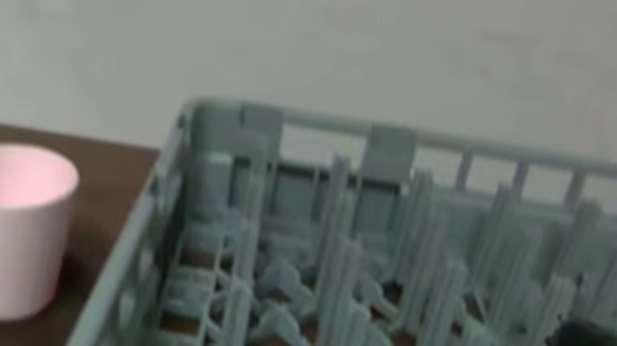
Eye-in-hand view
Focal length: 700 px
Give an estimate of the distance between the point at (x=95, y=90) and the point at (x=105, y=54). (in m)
~0.037 m

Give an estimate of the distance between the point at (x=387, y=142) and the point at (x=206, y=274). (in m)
~0.163 m

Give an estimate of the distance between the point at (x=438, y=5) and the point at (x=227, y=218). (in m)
~0.254 m

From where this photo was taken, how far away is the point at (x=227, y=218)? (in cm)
~51.8 cm

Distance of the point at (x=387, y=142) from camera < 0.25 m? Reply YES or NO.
NO

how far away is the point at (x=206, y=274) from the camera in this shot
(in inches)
~17.7 in

